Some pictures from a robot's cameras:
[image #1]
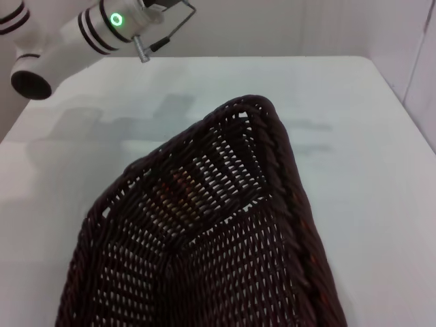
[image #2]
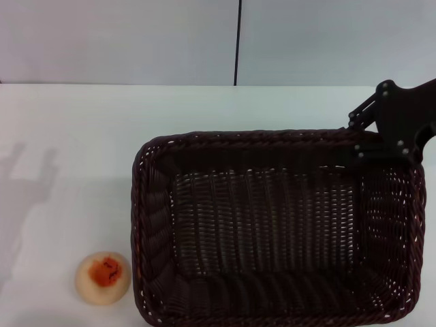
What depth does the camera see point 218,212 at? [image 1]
Approximately 39.2 cm
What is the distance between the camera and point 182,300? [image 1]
Approximately 35.4 cm
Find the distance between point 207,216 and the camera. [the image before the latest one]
Approximately 39.2 cm
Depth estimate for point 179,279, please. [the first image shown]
Approximately 37.0 cm
